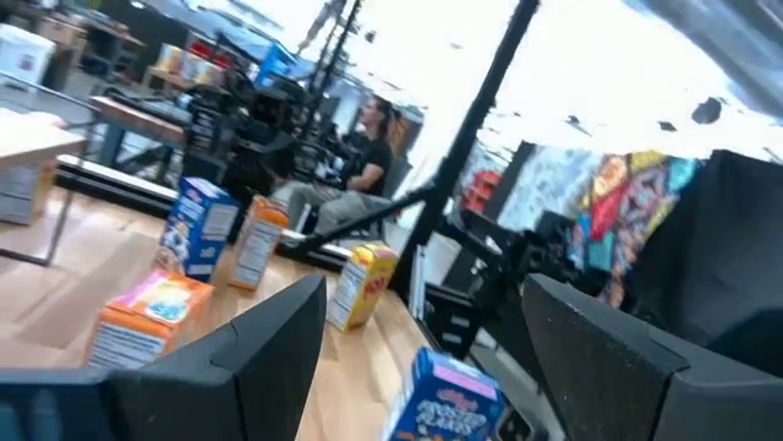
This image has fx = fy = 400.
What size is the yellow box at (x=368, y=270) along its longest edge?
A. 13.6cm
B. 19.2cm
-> A
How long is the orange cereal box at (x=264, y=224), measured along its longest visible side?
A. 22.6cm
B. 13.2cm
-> B
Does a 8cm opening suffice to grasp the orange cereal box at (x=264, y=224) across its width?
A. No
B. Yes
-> B
